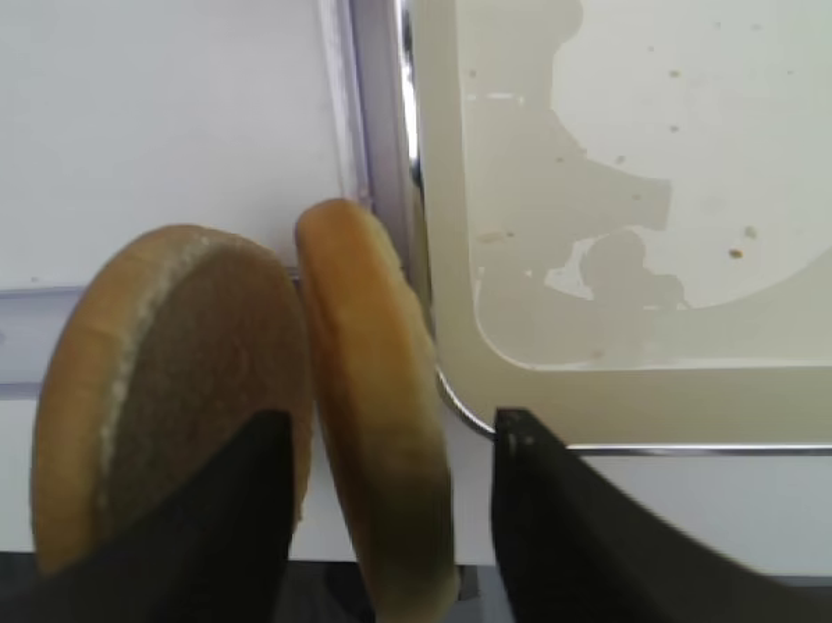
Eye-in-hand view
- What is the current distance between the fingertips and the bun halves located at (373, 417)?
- Roughly 0.7 in.
